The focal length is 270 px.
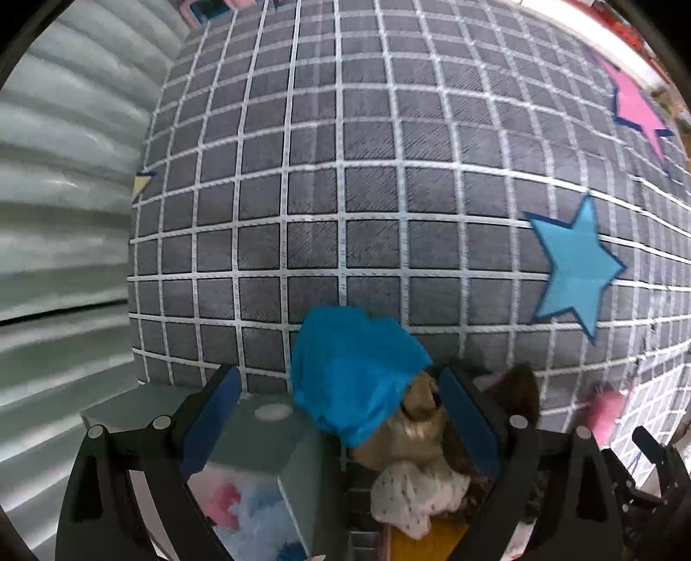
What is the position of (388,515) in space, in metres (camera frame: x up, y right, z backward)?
(-0.146, 0.033, -0.127)

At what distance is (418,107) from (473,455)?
0.719ft

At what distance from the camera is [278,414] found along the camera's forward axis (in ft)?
0.531

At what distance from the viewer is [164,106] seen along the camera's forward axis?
0.633 ft

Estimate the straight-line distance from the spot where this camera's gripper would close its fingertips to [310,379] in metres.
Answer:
0.017

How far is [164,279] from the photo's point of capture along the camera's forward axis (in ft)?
0.673

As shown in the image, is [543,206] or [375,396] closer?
[375,396]

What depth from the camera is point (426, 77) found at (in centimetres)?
15.5

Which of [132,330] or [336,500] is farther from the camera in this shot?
[132,330]

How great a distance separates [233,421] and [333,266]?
4.92 inches

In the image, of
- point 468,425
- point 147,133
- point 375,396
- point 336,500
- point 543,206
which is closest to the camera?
point 468,425

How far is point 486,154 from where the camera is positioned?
15.5cm

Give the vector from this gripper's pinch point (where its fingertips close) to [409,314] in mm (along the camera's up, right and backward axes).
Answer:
(21, 48, -45)

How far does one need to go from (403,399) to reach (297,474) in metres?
0.071

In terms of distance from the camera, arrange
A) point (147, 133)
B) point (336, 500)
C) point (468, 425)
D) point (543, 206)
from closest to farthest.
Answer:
point (468, 425) → point (543, 206) → point (336, 500) → point (147, 133)

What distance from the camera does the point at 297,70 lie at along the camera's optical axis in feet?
0.558

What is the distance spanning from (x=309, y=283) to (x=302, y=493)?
0.444 feet

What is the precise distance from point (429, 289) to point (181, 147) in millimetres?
255

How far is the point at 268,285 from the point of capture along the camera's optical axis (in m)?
0.189

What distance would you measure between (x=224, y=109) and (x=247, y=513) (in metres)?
0.306

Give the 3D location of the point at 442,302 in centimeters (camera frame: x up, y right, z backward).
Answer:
(-0.5, 7.0, -17.2)

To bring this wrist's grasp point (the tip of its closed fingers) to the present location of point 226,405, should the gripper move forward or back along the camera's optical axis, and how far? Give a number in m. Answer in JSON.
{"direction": "back", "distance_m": 0.037}

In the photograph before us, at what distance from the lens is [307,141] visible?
0.577 feet

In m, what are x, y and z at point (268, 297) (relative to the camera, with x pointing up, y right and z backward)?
(-0.002, -0.051, -0.190)

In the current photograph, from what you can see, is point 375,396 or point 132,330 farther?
point 132,330

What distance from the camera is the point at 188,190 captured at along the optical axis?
0.639ft

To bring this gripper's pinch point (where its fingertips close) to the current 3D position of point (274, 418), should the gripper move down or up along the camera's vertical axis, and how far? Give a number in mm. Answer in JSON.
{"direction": "down", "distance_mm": 45}
